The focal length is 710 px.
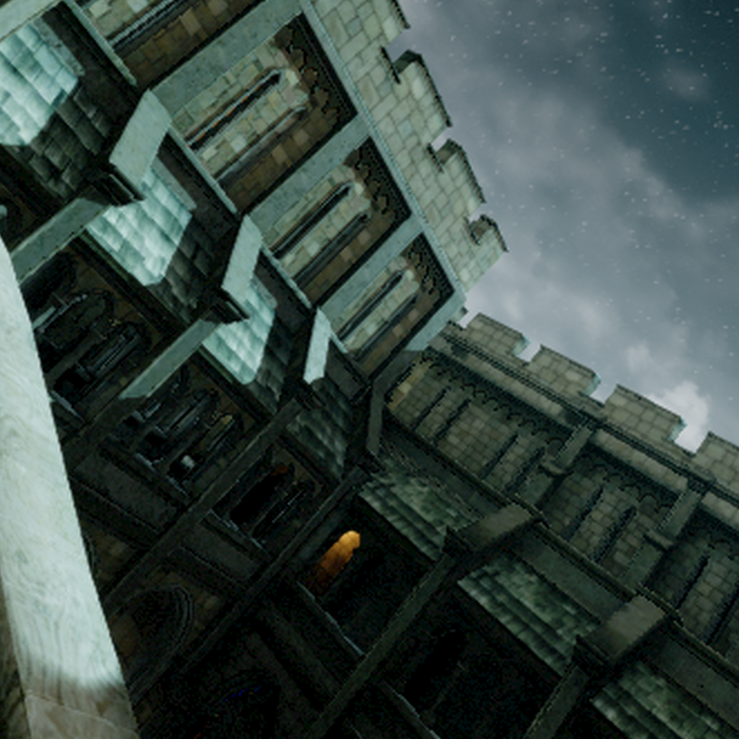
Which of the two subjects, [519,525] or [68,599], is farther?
[519,525]

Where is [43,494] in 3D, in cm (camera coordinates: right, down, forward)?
(-89, 32, 214)

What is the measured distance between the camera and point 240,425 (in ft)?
52.0

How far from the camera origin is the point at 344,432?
61.4ft

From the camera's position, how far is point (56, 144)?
11.1 meters

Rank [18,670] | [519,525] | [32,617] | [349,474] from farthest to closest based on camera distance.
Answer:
[349,474] > [519,525] > [32,617] > [18,670]

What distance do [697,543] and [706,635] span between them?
7.05ft

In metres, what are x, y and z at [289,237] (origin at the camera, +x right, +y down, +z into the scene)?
(-1.74, -2.99, 15.78)

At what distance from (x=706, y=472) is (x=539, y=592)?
6496mm

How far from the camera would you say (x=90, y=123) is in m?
11.8

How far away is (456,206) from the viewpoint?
60.4ft

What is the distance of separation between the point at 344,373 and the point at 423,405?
6.67 metres

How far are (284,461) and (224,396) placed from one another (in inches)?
105

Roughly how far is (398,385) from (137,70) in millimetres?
15594

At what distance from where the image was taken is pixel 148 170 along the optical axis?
1294cm

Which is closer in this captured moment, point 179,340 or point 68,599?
point 68,599

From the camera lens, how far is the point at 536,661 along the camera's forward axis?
14.8 m

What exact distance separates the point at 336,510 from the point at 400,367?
13.4ft

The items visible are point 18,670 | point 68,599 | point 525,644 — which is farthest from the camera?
point 525,644

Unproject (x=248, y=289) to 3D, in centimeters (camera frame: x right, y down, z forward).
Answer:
(-252, -180, 1545)

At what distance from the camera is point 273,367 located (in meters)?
16.0

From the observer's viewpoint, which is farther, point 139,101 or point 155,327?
point 155,327

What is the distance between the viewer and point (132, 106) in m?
12.4
